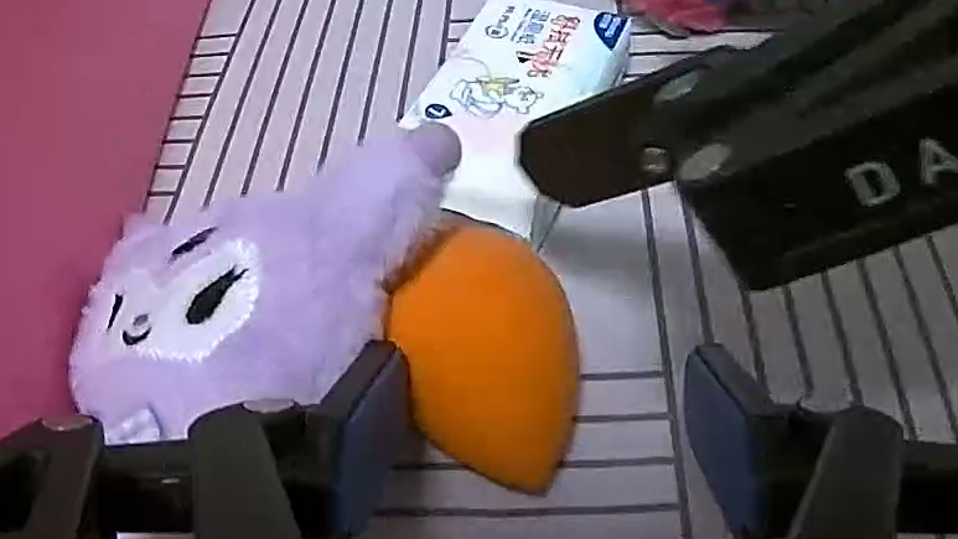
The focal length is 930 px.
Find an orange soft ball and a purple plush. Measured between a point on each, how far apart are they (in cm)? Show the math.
Orange soft ball: pixel (481, 320), depth ~ 15.5 cm
Purple plush: pixel (262, 297), depth ~ 14.7 cm
Gap in the image plane ~ 3.6 cm
Depth gap = 15.5 - 14.7 = 0.8 cm
Total distance = sqrt(gap in the image plane**2 + depth gap**2) = sqrt(3.6**2 + 0.8**2) = 3.7 cm
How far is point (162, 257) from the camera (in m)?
0.17
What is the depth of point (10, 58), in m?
0.17
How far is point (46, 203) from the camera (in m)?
0.18
